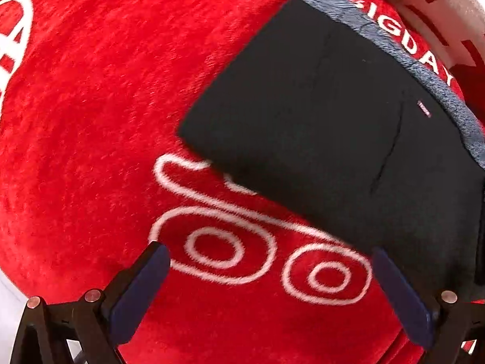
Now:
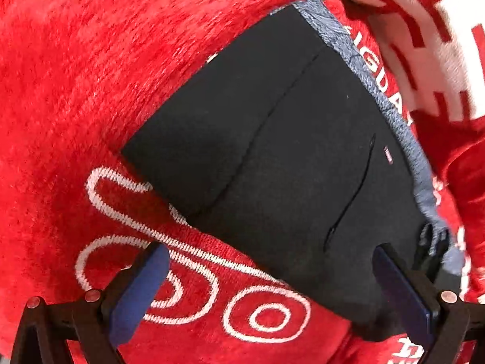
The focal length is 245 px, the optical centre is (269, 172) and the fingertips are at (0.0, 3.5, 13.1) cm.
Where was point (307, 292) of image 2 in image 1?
[362, 249]
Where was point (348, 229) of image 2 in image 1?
[392, 183]
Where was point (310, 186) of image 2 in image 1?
[347, 145]
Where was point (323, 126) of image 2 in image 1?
[354, 94]
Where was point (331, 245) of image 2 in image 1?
[378, 196]
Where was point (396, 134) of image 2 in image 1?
[427, 87]
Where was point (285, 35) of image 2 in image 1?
[297, 23]
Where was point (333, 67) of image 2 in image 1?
[348, 39]
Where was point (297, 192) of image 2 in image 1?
[331, 150]
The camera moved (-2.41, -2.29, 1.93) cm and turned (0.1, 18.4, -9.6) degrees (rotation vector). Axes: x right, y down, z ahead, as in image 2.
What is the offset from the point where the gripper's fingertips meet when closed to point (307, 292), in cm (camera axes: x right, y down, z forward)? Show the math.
In image 1: (362, 249)
Lens distortion: too large to triangulate
Depth: about 16.3 cm
Right of the camera: about 2.8 cm
Down from the camera: about 8.8 cm
Offset = (right, down, depth) - fingertips = (2.8, 8.8, 16.3) - (0.0, 3.5, 13.1) = (2.8, 5.3, 3.2) cm
Is that point where the fingertips would close? no
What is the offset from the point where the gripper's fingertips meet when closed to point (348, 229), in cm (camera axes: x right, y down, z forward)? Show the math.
In image 1: (392, 183)
Lens distortion: too large to triangulate
Depth: about 17.1 cm
Right of the camera: about 5.8 cm
Down from the camera: about 4.2 cm
Offset = (right, down, depth) - fingertips = (5.8, 4.2, 17.1) - (0.0, 3.5, 13.1) = (5.8, 0.7, 4.0) cm
Is that point where the fingertips would close? no
